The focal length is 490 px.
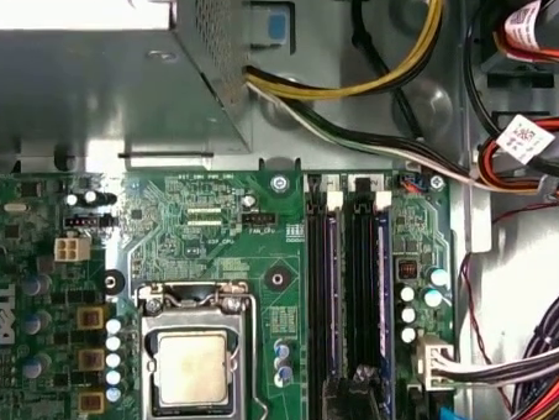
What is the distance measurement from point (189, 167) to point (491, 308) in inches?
6.37

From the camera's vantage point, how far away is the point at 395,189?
22.3 cm

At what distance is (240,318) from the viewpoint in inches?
8.59

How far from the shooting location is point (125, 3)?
85mm

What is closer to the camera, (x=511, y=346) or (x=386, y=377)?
(x=386, y=377)

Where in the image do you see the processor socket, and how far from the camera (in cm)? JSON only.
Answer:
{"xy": [195, 367], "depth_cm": 21.7}

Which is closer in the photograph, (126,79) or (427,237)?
(126,79)

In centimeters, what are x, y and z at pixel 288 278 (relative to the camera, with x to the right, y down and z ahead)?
(0.4, 3.1, 22.4)

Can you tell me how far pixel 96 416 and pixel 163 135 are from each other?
131 mm

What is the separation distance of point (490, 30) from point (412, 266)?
0.352 ft

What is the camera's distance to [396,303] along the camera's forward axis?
0.707 feet

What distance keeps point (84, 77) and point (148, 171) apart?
0.387 feet

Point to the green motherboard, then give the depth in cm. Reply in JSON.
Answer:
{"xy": [210, 237], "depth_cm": 22.6}

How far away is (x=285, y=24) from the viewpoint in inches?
9.38

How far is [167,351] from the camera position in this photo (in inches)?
8.56

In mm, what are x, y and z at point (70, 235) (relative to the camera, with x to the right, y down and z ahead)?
(-92, 11, 224)

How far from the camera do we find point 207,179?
8.92 inches

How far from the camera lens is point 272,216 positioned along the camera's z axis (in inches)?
8.76
